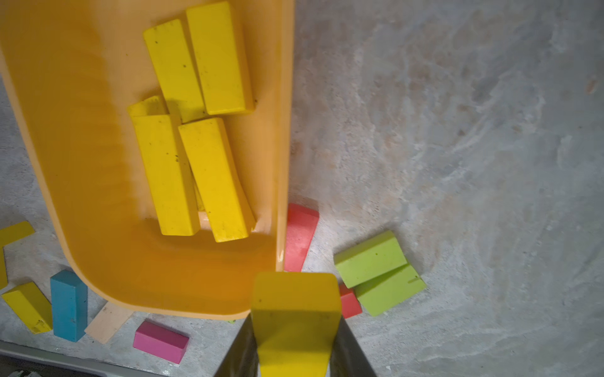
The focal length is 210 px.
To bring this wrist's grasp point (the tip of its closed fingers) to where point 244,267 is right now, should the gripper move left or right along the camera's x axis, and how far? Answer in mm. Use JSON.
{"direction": "left", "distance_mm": 46}

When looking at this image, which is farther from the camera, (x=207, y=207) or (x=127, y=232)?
(x=127, y=232)

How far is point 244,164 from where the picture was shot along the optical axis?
0.188 metres

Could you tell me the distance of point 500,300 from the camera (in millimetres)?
217

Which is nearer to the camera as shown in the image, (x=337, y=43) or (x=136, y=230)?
(x=337, y=43)

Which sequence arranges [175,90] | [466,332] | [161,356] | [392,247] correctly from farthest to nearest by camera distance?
[161,356], [466,332], [392,247], [175,90]

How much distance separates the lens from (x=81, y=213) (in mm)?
160

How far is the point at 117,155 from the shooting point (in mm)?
185

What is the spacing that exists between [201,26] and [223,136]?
63 millimetres

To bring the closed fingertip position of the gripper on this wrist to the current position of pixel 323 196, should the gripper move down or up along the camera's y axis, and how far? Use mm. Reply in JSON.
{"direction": "up", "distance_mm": 51}

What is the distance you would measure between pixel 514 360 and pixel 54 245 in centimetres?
53.3

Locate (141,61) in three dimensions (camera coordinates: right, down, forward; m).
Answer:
(-0.122, -0.100, 0.169)

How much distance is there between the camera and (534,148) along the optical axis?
17.2 cm

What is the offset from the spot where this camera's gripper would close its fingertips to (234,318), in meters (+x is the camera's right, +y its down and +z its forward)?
(-0.047, 0.036, 0.067)

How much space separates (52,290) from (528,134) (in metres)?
0.488

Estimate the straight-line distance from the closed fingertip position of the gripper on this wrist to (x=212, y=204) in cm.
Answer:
10.8

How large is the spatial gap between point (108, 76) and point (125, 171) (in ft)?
0.239

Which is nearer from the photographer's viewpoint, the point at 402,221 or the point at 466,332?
the point at 402,221

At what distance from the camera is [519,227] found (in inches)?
7.56

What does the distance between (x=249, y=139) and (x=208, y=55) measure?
0.062 meters

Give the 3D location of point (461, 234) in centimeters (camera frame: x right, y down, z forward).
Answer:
(15.7, 3.4, 19.9)

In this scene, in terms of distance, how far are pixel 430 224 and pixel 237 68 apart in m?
0.203

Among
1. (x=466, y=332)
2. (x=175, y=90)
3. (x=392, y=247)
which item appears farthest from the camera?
(x=466, y=332)

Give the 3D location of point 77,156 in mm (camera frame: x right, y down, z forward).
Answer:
(-159, -28, 155)

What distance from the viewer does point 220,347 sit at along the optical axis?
27.0cm

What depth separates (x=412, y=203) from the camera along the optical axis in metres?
0.192

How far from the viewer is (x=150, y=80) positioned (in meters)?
0.173
